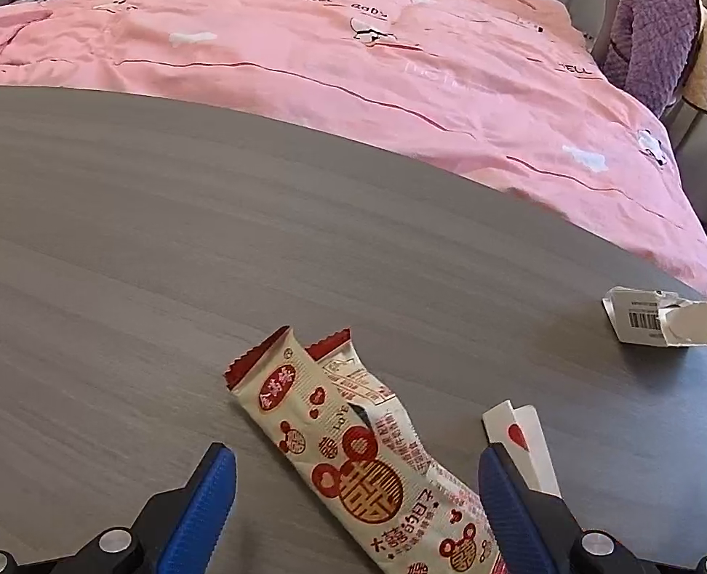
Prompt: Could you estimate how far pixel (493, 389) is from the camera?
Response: 7.1 inches

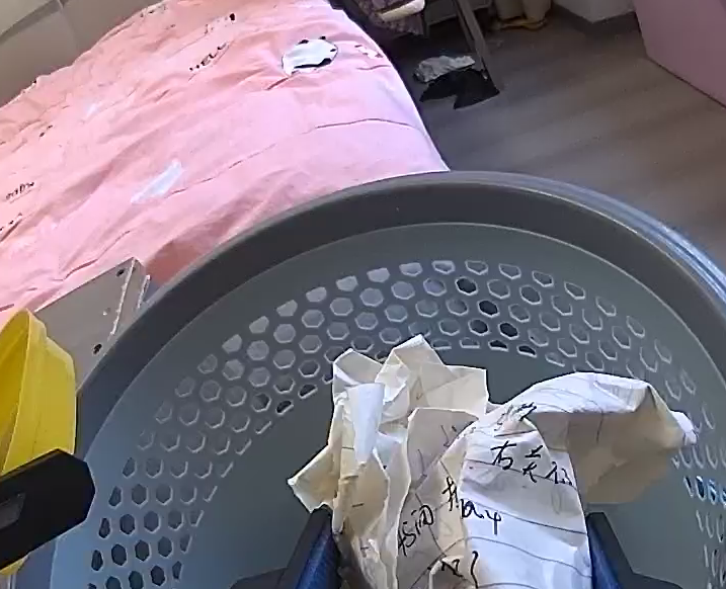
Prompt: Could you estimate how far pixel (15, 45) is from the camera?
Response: 79.2 inches

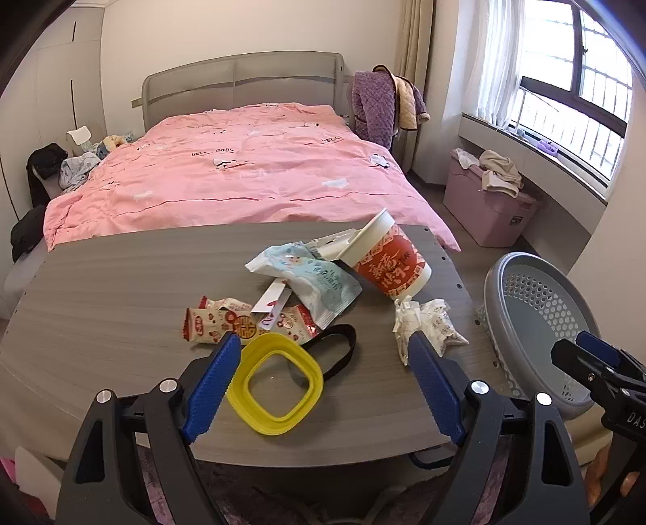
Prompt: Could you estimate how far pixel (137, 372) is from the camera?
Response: 7.0 inches

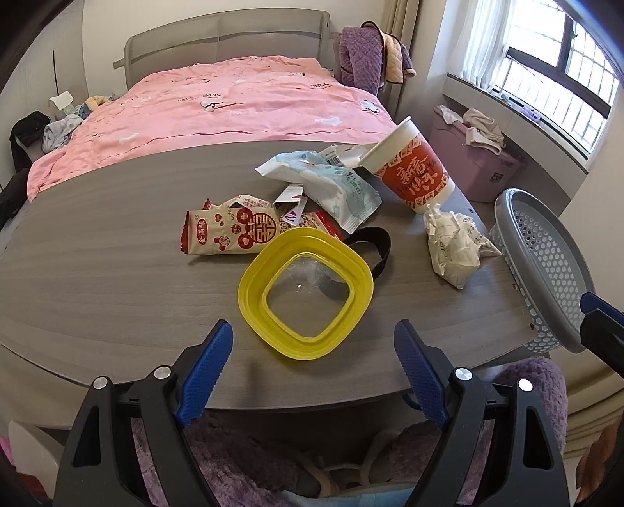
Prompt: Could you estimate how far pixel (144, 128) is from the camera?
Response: 19.7 inches

